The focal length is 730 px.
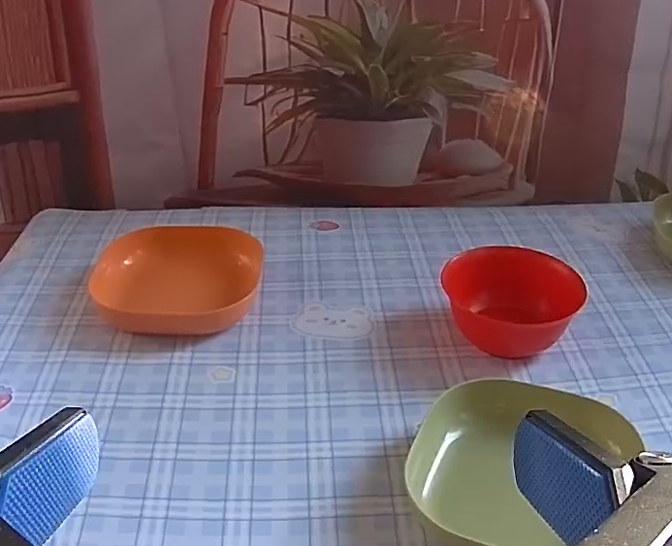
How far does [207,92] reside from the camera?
0.702 m

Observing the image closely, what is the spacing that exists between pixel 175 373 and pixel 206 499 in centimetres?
11.6

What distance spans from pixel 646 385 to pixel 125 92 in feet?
1.794

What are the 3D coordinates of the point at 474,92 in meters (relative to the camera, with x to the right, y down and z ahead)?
(0.147, -0.188, 0.735)

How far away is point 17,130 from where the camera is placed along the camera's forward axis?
2.256 feet

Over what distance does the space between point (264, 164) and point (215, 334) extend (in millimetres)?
277

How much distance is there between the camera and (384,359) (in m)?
0.506

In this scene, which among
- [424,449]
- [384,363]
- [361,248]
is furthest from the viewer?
[361,248]

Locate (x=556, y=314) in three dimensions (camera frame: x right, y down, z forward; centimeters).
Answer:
(16.1, 3.1, 51.3)

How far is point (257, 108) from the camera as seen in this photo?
717 millimetres

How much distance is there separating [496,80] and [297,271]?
312mm

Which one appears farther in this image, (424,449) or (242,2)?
(242,2)

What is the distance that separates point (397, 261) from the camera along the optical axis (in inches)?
24.44

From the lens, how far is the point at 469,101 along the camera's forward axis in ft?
2.427

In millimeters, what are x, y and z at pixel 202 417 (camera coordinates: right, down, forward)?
(-85, 92, 449)

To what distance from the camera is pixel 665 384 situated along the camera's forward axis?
1.614ft

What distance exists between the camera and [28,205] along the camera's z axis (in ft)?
2.409

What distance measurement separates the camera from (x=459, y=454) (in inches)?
16.28

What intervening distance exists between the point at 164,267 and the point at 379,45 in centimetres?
31.2

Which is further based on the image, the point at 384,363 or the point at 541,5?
the point at 541,5

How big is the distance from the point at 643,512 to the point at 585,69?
73.6 centimetres

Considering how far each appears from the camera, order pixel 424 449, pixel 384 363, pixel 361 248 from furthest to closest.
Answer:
1. pixel 361 248
2. pixel 384 363
3. pixel 424 449
